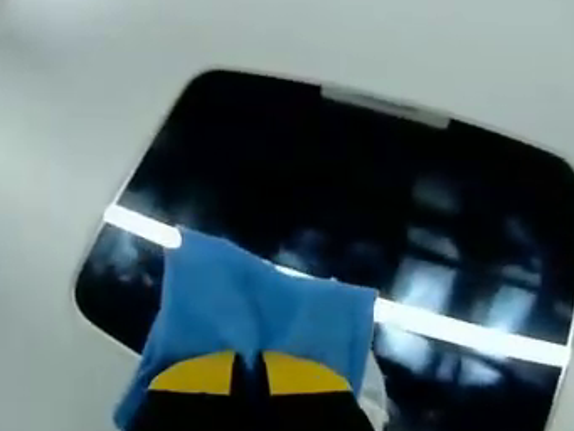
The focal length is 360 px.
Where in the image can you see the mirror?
(381, 204)

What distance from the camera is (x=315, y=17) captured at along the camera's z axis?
0.213 meters

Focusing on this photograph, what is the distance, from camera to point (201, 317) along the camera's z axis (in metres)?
0.118

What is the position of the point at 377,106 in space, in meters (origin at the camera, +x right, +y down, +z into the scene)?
(0.048, -0.054, 0.172)

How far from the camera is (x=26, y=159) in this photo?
7.84 inches

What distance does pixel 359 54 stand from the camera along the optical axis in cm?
19.4

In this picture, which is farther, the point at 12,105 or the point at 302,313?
the point at 12,105

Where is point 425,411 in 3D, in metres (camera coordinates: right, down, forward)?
(0.055, 0.074, 0.114)

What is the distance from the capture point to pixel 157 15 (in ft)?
0.799

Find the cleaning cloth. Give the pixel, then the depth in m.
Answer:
(255, 305), 0.119 m

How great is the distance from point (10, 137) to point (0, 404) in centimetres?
20.1

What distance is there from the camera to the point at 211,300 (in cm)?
12.0

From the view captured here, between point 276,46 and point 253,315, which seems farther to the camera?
point 276,46

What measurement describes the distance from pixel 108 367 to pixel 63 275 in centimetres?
5.8

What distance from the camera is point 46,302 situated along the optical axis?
0.155 meters

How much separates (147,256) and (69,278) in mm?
50

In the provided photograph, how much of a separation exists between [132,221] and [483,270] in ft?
0.535

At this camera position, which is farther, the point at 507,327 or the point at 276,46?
the point at 276,46

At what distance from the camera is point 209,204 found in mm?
161
